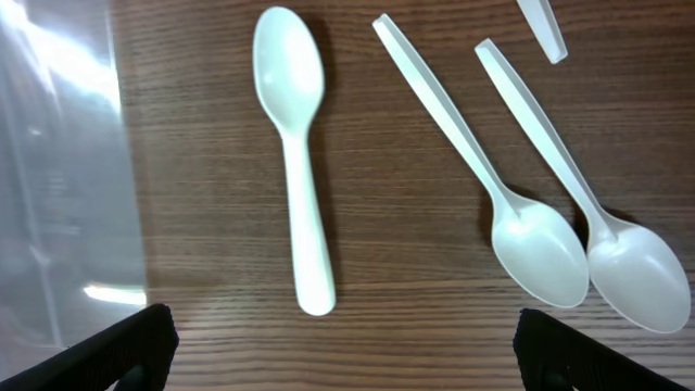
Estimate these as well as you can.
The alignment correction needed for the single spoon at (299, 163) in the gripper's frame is 2.3 centimeters to the left and 1.2 centimeters up.
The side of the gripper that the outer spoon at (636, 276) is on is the right.
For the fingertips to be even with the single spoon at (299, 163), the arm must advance 9.4 centimeters.
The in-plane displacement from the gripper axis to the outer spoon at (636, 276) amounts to 14.3 centimeters to the right and 3.6 centimeters down.
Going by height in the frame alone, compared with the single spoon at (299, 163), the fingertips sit lower.
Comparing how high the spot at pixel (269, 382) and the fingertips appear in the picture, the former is lower.
